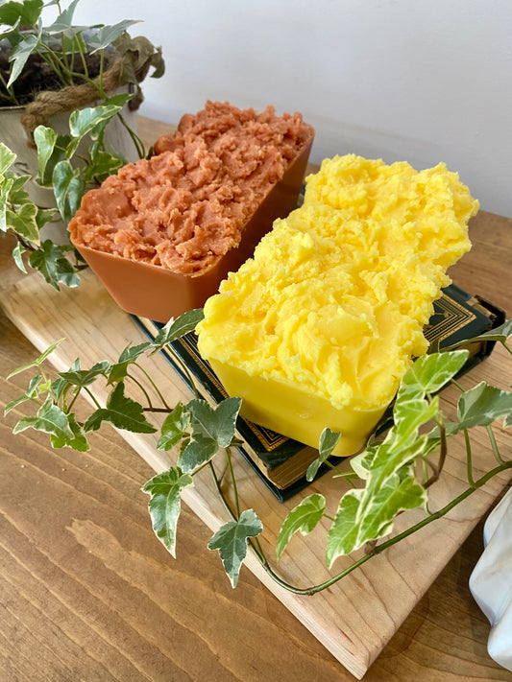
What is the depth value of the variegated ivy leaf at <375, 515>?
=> roughly 325 millimeters
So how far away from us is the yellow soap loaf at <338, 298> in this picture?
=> roughly 426 millimeters
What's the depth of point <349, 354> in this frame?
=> roughly 393 millimeters
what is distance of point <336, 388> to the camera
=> roughly 376 millimeters
